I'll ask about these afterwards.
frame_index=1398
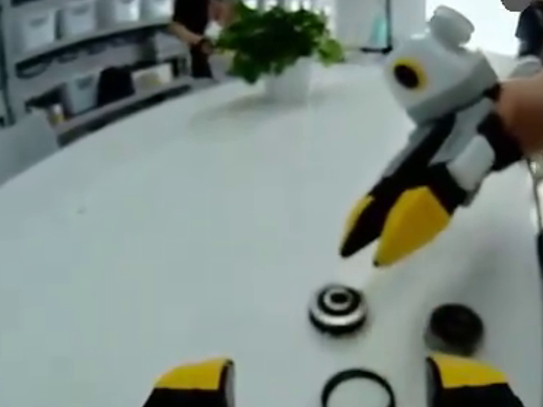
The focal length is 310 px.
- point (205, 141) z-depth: 61.9cm
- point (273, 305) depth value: 23.7cm
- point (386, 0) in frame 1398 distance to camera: 164.6cm
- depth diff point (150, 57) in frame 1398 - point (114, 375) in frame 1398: 231.2cm
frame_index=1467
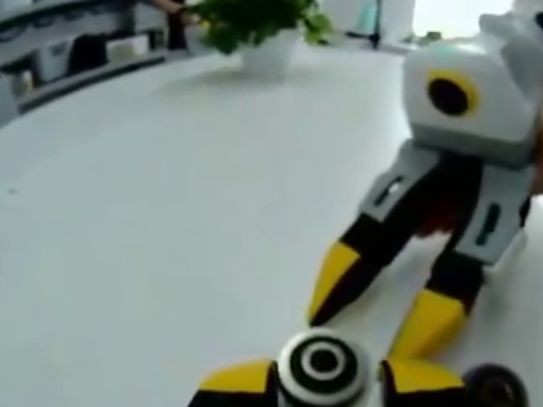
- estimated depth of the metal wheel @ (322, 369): 12.2cm
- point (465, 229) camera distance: 12.8cm
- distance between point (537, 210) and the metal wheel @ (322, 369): 30.4cm
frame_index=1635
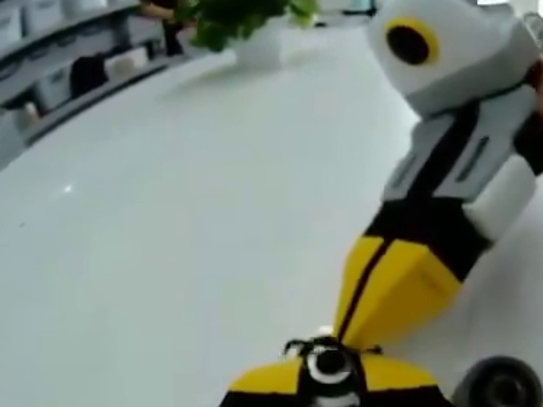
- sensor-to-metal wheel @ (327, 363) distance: 11.8cm
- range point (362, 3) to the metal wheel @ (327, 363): 207.1cm
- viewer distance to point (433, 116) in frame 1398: 21.2cm
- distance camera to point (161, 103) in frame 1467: 58.2cm
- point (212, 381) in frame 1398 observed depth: 9.0cm
